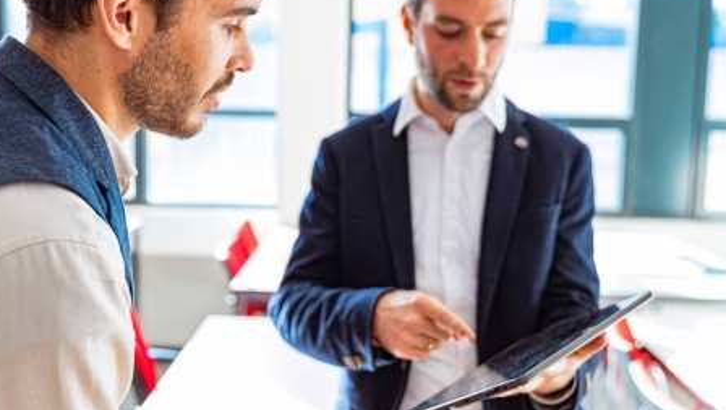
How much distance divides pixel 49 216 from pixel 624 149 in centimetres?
416

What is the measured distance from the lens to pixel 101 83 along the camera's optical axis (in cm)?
85

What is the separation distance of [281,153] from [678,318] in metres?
2.49

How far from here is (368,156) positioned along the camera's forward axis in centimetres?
160

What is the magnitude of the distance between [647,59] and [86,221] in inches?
161

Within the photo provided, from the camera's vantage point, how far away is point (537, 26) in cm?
437

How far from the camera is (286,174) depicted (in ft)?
13.9

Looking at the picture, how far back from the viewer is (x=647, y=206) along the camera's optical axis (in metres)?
4.44

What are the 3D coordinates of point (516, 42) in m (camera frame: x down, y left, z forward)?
(-0.87, -0.82, 4.40)

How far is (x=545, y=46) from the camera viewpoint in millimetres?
4409

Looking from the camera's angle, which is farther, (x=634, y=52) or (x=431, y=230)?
(x=634, y=52)

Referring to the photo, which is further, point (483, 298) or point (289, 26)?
point (289, 26)

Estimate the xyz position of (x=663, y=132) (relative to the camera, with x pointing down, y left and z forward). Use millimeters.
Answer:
(-386, -1586, 4364)

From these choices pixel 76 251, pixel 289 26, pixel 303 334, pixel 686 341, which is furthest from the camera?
pixel 289 26

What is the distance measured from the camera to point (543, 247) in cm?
153

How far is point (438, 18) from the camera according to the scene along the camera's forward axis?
163 cm

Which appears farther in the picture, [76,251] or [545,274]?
[545,274]

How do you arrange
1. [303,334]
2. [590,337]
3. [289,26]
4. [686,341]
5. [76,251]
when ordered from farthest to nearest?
[289,26], [686,341], [303,334], [590,337], [76,251]

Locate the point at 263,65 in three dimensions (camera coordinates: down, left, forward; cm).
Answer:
(-80, 57, 463)

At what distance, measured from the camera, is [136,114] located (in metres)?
0.91

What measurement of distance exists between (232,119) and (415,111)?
3164 millimetres

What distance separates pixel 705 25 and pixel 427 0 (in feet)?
10.3

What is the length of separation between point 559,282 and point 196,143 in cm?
352
